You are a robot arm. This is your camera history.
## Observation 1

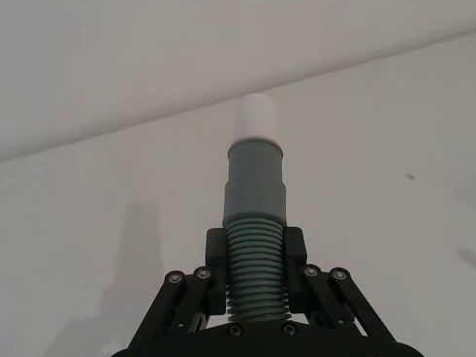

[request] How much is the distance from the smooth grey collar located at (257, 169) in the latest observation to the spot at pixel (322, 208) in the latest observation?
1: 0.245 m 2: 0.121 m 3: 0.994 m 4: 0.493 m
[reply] 2
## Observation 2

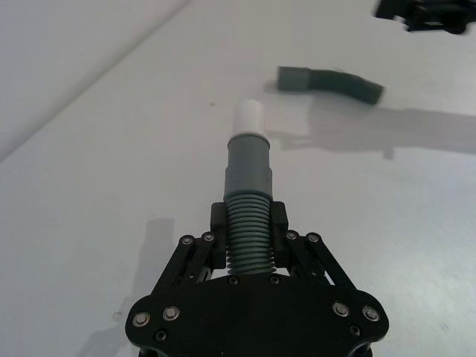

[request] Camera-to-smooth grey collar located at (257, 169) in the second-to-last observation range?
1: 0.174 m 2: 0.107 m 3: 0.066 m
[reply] 1
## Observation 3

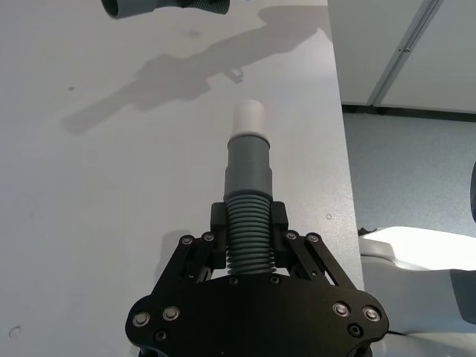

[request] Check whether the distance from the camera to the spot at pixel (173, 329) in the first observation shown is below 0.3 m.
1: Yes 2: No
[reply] 1
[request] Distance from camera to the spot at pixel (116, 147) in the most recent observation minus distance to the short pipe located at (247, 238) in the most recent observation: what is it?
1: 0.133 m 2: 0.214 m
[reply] 1
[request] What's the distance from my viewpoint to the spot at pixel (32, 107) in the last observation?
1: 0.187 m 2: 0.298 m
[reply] 2
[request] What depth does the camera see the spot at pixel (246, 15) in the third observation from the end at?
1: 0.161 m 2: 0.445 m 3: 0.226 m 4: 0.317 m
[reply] 4
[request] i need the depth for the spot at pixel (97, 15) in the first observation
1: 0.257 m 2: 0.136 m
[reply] 1
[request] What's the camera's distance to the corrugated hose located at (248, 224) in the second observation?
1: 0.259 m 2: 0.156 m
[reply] 2
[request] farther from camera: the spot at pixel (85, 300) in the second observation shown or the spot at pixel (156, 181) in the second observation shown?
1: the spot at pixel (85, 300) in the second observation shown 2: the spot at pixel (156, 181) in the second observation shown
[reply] 2
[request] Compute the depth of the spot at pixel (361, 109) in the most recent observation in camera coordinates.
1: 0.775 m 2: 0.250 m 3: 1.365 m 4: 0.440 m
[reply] 3
